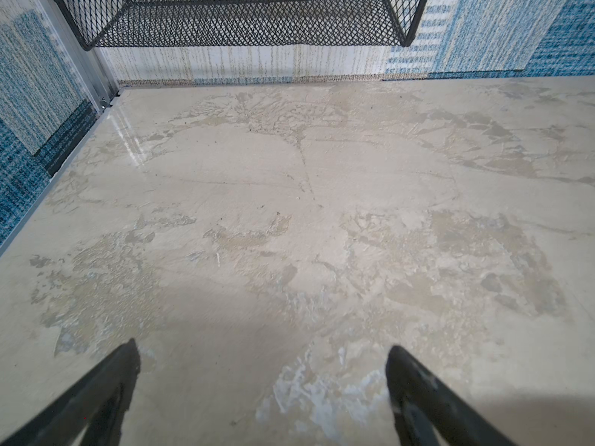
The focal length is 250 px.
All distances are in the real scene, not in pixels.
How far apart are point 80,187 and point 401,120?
0.357 metres

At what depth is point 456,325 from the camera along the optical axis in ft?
0.591

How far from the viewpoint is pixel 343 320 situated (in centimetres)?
17.5

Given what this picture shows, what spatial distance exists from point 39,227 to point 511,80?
56.5cm

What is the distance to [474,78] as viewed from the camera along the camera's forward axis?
0.375m

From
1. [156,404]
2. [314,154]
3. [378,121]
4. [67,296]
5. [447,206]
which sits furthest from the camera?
[378,121]

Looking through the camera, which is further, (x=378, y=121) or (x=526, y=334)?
(x=378, y=121)

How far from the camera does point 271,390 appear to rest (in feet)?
0.487

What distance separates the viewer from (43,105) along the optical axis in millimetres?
279

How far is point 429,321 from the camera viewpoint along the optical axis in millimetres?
180

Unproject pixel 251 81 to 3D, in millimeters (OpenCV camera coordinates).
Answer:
(-70, -193, 358)

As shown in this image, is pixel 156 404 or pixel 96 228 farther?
pixel 96 228

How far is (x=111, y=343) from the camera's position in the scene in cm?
15.2

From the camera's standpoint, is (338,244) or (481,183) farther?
(481,183)

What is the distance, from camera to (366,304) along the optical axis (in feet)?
0.599

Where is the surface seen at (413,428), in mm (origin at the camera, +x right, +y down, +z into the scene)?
(37, 64, 93)

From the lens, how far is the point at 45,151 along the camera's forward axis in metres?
0.286

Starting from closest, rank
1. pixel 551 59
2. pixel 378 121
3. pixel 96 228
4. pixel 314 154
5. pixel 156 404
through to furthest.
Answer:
pixel 156 404 < pixel 96 228 < pixel 314 154 < pixel 378 121 < pixel 551 59

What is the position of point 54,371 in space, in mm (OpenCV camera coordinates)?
(-152, 87, 141)

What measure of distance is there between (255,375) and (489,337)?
14.6 cm

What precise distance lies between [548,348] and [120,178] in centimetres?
35.4

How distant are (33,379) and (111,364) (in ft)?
0.433

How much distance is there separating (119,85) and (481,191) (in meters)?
0.472
